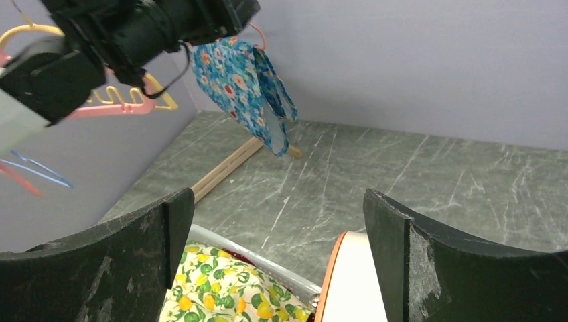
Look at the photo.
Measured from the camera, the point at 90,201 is 0.807 metres away.
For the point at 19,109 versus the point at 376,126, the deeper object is the point at 376,126.
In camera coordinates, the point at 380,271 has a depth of 0.121 metres.
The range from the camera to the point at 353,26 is 0.630 metres.
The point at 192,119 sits 1.069 metres from the camera.
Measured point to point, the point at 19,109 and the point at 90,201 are 0.648 metres apart.
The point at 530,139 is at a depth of 0.630 metres.
